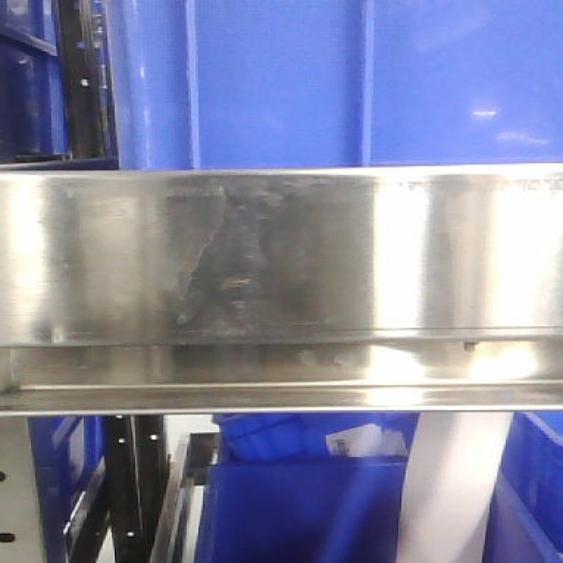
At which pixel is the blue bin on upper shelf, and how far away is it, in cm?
(203, 84), 28.3 cm
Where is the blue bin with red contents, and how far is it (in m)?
(252, 528), 0.920 m
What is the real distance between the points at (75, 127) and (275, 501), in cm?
60.7
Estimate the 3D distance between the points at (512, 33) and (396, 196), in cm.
7.8
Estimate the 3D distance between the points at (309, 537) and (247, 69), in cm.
73.0
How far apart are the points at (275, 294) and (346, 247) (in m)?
0.033
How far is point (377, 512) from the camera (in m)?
0.909
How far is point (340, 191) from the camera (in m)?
0.279
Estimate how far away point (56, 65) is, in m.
1.015
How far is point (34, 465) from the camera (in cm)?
47.8
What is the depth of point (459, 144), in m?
0.289
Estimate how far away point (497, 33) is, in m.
0.279
